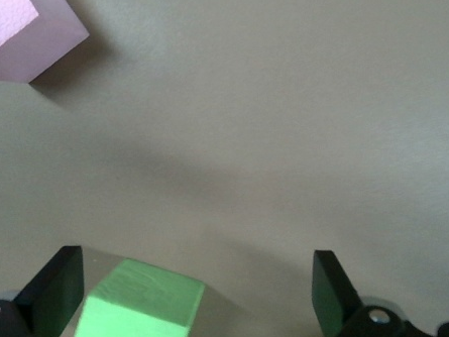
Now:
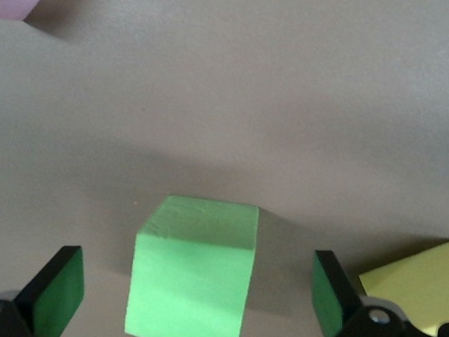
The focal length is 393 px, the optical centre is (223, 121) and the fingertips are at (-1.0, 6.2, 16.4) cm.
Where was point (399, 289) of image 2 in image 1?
out of view
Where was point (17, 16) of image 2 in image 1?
[24, 80]
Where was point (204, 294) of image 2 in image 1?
out of view
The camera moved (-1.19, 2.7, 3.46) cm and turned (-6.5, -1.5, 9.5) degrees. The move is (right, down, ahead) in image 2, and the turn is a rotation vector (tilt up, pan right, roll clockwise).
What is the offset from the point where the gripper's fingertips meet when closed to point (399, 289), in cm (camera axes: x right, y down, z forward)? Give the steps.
Same point in image 1: out of view, so can't triangulate
Depth by eye ≈ 21.8 cm
Right of the camera ≈ 9.9 cm
Down from the camera ≈ 9.4 cm
From the fingertips = (right, down, depth) - fingertips = (9.9, 9.4, 21.8) - (-1.0, 6.2, 16.4) = (10.9, 3.2, 5.4) cm
Would the fingertips close on that exact spot? no
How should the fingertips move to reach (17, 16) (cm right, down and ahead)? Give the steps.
Same point in image 1: (24, 80)
Lens distortion: small
With the camera's turn undone = (24, 80) rotated by (6.5, 1.5, -9.5) degrees = (26, 68)
Shift in y = 68 - 16 = 52 px
Pixels from centre = 68 - 121 = -53 px
Depth = (focal length · move down - pixels from centre · move ahead) / shift = (393 · 2.7 - (-53) · 3.46) / 52 = (1061.1 - (-183.38)) / 52 = 1244.48 / 52 = 23.9 cm
Right of the camera = (x - centre x) · depth / focal length = (17 - 223) · 23.9 / 393 = -12.5 cm
Down from the camera = (y - centre y) · depth / focal length = (16 - 121) · 23.9 / 393 = -6.4 cm
From the fingertips = (right, down, depth) - fingertips = (-12.5, -6.4, 23.9) - (-1.0, 6.2, 16.4) = (-11.5, -12.6, 7.5) cm
Would the fingertips close on that exact spot? no
